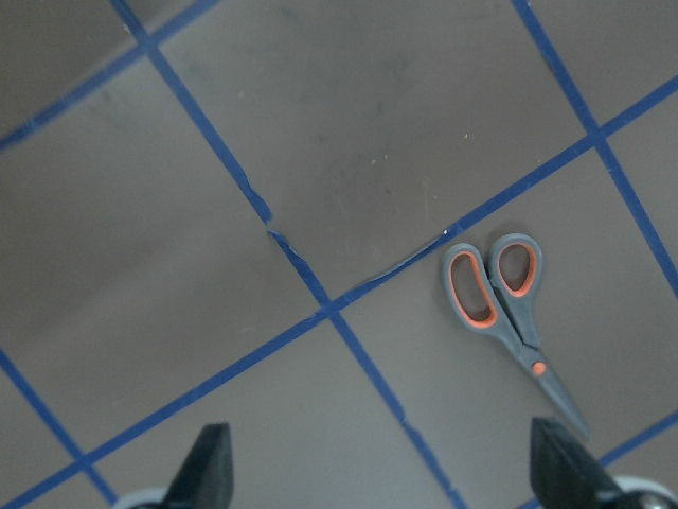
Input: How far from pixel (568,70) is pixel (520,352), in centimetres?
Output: 21.6 centimetres.
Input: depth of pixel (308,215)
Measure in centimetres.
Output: 37.2 centimetres.
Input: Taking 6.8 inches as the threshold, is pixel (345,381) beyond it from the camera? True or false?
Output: True.
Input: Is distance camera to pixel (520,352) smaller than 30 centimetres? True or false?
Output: False.
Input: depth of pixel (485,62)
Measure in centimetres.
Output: 35.6 centimetres.
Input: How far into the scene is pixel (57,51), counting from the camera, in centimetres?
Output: 35.0 centimetres.
